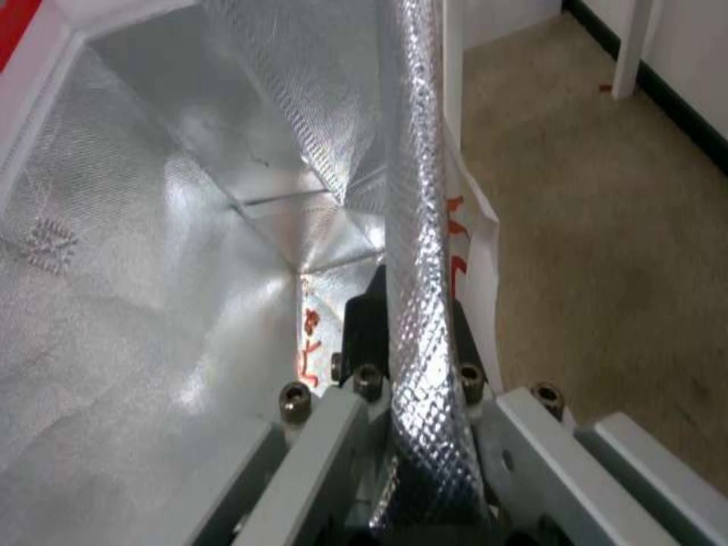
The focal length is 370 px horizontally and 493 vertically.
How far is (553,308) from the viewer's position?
0.822 metres

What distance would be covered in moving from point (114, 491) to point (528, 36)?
157.0 cm

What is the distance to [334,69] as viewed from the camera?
0.683 feet

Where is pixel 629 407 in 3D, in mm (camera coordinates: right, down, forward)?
(495, 185, 683)

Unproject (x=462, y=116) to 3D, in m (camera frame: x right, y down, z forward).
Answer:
(0.329, -0.403, 1.235)

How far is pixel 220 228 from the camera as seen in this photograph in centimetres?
29.0

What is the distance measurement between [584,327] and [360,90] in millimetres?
755

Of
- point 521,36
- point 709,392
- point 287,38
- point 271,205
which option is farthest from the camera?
point 521,36

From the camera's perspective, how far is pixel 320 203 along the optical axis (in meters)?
0.294

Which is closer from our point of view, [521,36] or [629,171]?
[629,171]

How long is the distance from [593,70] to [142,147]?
53.28 inches

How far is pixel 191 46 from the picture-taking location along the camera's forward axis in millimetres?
199

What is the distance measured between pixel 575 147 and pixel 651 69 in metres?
0.282

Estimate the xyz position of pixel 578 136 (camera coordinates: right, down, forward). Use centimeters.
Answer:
(61.6, -30.2, 105.4)

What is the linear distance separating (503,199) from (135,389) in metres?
0.968

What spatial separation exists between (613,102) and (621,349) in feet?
2.101

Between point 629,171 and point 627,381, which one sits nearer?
point 627,381

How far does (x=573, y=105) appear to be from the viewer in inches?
44.04

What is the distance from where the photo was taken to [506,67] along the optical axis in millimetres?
1297

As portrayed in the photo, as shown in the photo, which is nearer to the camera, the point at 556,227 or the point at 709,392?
the point at 709,392

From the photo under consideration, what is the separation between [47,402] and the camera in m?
0.188

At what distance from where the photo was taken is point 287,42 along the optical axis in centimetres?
19.7

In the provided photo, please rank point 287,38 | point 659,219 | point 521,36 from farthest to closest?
point 521,36 > point 659,219 > point 287,38
